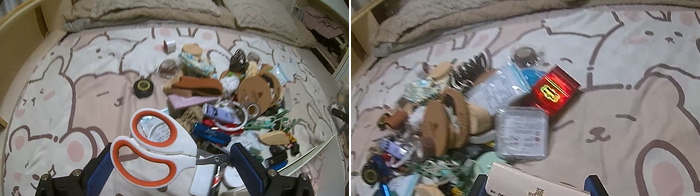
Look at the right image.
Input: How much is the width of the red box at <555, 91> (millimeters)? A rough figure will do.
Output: About 59 mm.
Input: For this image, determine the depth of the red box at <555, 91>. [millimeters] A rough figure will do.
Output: About 318 mm.
